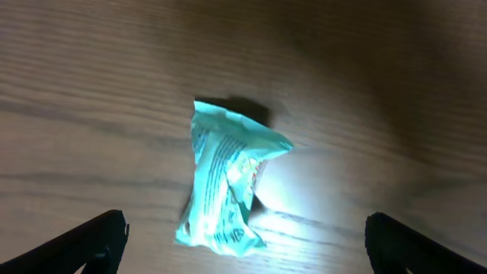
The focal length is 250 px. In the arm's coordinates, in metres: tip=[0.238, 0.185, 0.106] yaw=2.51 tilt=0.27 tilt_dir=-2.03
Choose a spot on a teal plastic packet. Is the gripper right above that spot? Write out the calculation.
Teal plastic packet: at (236, 143)
Going straight down, the gripper lands at: (249, 165)
Offset right in the picture ≈ -0.010 m
Offset up in the picture ≈ 0.015 m
Picture right, in the arm's axes = (cos(yaw), sin(yaw)) = (cos(2.51), sin(2.51)) = (-0.807, 0.590)
Picture up, in the arm's axes = (-sin(yaw), cos(yaw)) = (-0.590, -0.807)
Move = offset right × picture right + offset up × picture up = -0.010 × (-0.807, 0.590) + 0.015 × (-0.590, -0.807) = (-0.001, -0.018) m
Target = tip + move = (0.238, 0.185) + (-0.001, -0.018) = (0.237, 0.167) m
Distance to move = √((-0.001)² + (-0.018)²) = 0.018 m
Lined up (within 0.02 m)? 0.018 < 0.02, so yes
